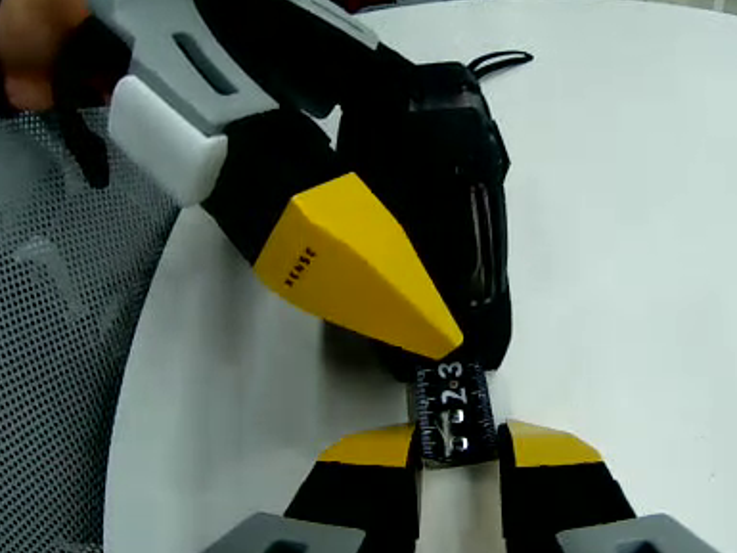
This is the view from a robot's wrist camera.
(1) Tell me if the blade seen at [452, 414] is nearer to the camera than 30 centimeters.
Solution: Yes.
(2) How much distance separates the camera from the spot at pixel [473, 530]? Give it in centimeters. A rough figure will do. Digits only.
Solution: 11
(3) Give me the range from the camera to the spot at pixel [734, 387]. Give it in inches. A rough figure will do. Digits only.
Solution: 4
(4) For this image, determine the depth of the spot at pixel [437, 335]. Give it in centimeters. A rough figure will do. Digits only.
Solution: 9
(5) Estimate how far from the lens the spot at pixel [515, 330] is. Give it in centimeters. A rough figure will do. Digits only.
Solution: 14
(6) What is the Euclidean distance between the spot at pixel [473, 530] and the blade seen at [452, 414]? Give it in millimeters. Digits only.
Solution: 41
